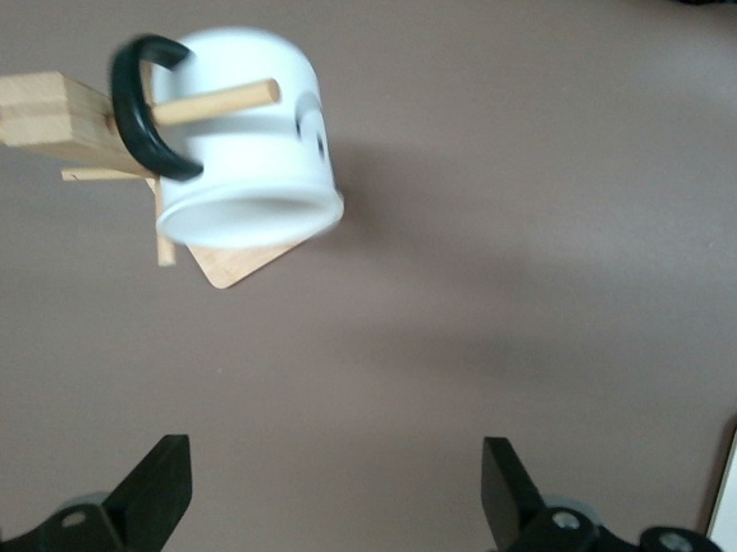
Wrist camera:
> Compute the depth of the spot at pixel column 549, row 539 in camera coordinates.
around 10.0 cm
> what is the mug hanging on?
it's hanging on a peg of a wooden stand.
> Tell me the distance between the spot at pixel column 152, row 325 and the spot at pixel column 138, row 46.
around 37.9 cm
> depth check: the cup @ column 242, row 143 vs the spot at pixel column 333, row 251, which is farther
the spot at pixel column 333, row 251
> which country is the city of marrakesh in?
marrakesh is in morocco.
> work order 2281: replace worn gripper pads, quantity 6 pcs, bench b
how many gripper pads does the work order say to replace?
the work order says to replace 6 pcs.
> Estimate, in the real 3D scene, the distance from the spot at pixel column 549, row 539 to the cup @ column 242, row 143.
around 19.3 cm
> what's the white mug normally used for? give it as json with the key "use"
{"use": "drinking hot drinks"}
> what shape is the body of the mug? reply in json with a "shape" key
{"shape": "cylinder"}
